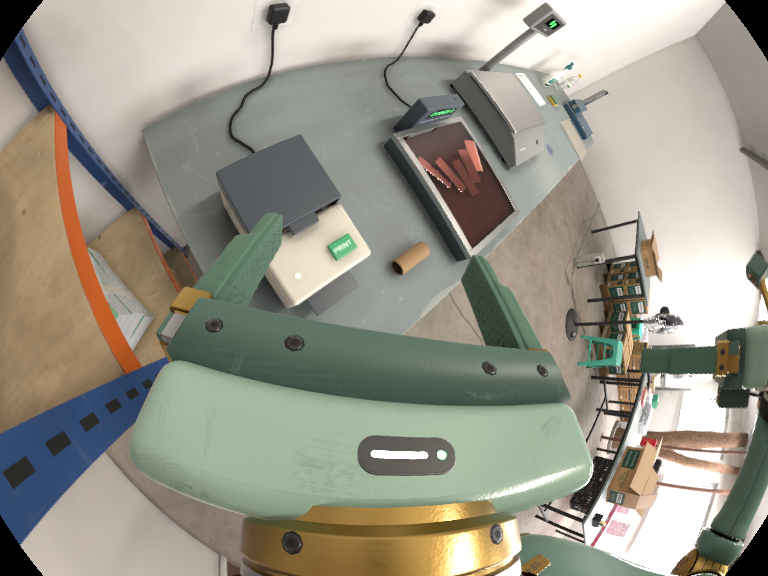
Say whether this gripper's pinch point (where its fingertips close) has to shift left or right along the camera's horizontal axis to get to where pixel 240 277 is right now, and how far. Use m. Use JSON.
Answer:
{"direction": "left", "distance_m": 0.051}

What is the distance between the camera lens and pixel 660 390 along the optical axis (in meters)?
3.163

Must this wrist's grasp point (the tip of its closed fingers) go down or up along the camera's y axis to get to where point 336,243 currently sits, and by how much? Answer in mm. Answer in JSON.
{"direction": "up", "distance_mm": 35}

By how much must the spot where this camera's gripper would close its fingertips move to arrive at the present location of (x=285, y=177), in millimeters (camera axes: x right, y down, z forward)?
(-125, -121, 162)

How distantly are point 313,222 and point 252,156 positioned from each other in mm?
126

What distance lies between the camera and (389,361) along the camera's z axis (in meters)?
0.061

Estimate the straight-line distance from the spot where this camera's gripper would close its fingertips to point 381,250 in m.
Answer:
0.344

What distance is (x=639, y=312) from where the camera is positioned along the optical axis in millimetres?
2334

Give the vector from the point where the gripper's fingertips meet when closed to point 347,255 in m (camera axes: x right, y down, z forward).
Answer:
(-0.045, -0.021, 0.204)

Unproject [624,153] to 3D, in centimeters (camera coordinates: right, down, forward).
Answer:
(344.8, -192.8, 240.0)

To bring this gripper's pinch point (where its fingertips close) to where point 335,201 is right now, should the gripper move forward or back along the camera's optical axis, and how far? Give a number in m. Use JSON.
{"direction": "forward", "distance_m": 0.209}

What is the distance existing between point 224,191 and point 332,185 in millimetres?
145

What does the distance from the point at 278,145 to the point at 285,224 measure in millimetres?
118

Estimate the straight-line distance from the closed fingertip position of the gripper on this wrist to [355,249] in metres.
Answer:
0.215

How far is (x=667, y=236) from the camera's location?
2395mm

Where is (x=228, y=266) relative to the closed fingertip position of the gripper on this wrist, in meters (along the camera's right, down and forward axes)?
(-0.056, 0.015, -0.060)

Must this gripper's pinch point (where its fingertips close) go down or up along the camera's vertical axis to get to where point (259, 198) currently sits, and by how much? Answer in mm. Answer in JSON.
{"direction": "up", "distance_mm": 88}

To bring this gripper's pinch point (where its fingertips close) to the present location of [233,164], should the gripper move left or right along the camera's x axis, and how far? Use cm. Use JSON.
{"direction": "left", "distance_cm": 19.0}

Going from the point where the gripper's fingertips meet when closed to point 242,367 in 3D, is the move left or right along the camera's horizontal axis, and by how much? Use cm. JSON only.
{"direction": "left", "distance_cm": 2.6}

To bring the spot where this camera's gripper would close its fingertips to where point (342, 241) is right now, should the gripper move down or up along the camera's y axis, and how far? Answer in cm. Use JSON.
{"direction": "up", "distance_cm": 3.8}
